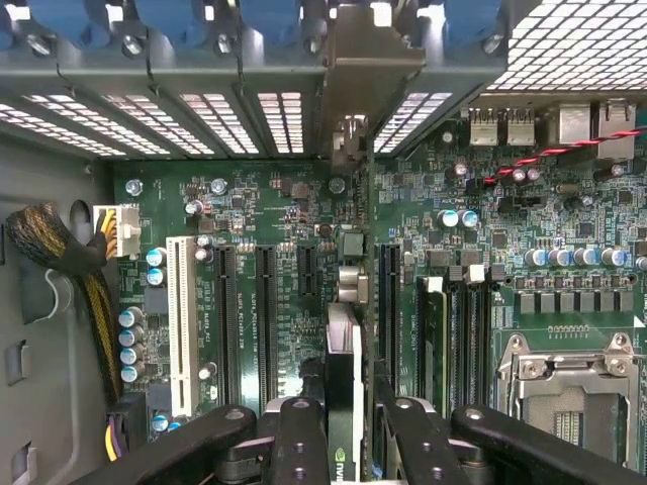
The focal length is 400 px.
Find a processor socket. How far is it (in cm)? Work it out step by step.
Location: (578, 396)
Opposite edges: (495, 399), (638, 401)
Size in the image = √((638 − 495)² + (401 − 399)²) = 143 px
True size ≈ 7.6 cm
Distance = focal length × true size / size in the image = 400 × 7.6 / 143 = 21.3 cm
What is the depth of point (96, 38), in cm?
8.4
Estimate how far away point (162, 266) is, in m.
0.194
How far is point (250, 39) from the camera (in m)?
0.086
